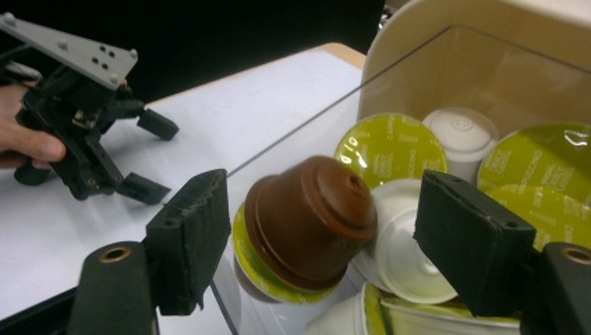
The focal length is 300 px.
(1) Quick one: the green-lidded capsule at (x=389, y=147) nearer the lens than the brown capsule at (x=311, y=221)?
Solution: no
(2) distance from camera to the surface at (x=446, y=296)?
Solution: Somewhere near 8.7 centimeters.
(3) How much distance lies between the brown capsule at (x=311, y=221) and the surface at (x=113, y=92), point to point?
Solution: Roughly 21.7 centimeters.
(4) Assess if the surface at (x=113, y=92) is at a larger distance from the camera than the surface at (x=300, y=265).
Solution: yes
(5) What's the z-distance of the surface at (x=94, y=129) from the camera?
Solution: The surface at (x=94, y=129) sits about 26.3 centimeters away.
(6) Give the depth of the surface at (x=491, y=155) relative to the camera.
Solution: That's 13.4 centimeters.
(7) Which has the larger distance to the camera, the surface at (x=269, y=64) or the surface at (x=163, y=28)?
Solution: The surface at (x=163, y=28), I'd say.
